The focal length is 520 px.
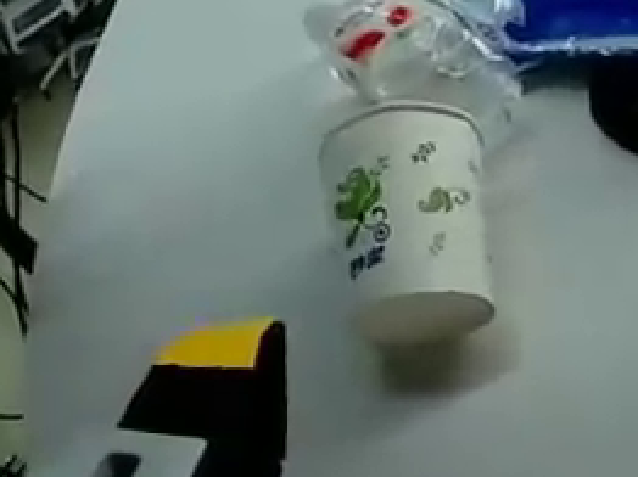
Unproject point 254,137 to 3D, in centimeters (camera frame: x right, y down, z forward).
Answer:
(-4.5, -6.5, 34.2)

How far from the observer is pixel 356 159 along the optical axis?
0.197 m

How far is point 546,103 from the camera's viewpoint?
25.4cm

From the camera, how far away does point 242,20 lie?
47.1cm

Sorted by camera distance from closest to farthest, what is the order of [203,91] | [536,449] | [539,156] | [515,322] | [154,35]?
[536,449], [515,322], [539,156], [203,91], [154,35]

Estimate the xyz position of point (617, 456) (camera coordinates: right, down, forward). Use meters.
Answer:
(0.094, 0.084, 0.150)

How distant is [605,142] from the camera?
0.223 m

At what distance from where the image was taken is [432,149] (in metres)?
0.187

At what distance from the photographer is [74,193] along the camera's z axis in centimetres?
39.9

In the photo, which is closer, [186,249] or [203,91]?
[186,249]

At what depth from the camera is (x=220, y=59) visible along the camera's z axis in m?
0.434

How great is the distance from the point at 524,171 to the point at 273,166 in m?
0.151

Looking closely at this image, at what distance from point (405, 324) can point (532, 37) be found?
0.188 metres

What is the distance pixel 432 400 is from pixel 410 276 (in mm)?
61

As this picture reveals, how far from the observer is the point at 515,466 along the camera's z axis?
16.6cm

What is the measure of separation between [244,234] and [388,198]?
12.9 cm

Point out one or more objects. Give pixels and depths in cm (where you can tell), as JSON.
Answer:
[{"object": "crumpled clear plastic bag", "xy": [403, 42]}, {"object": "paper cup", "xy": [407, 220], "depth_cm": 17.5}]

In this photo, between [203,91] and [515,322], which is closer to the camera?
[515,322]
